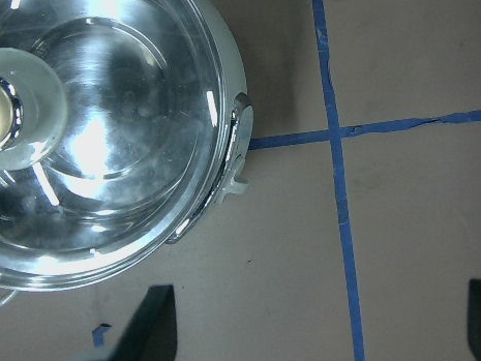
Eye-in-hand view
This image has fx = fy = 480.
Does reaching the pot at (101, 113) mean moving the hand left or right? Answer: Left.
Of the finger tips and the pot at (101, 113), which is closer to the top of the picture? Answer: The pot at (101, 113).
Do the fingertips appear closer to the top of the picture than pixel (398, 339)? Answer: Yes.
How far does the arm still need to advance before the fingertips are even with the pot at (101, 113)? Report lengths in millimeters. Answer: Around 184mm.
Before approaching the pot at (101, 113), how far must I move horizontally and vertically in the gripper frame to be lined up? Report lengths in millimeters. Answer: Left 140mm; up 42mm.
